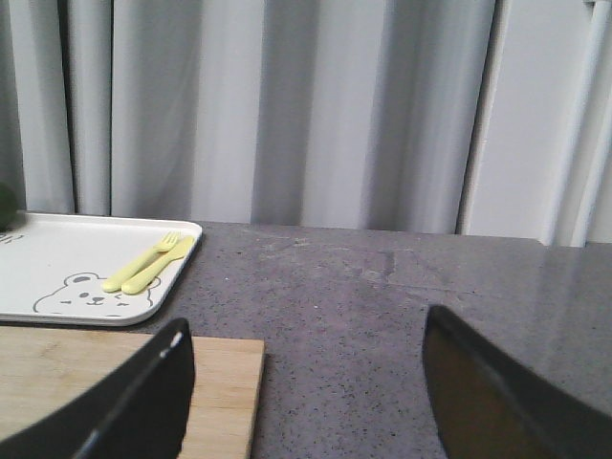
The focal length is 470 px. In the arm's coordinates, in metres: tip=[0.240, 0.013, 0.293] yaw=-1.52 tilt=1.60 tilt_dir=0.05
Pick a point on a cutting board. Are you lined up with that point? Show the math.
Cutting board: at (50, 365)
Where the gripper would land if lowered straight down: below the picture
Offset right in the picture: about -0.199 m
Offset up in the picture: about 0.212 m
Picture right, in the arm's axes = (cos(yaw), sin(yaw)) = (cos(-1.52), sin(-1.52)) = (0.051, -0.999)
Picture up, in the arm's axes = (-sin(yaw), cos(yaw)) = (0.999, 0.051)
Move = offset right * picture right + offset up * picture up = -0.199 * (0.051, -0.999) + 0.212 * (0.999, 0.051) = (0.202, 0.210) m
New position = tip + move = (0.240, 0.013) + (0.202, 0.210) = (0.442, 0.223) m
Length of the move = sqrt(0.202^2 + 0.210^2) = 0.291 m
Lined up (within 0.02 m)? 0.291 >= 0.02, so no
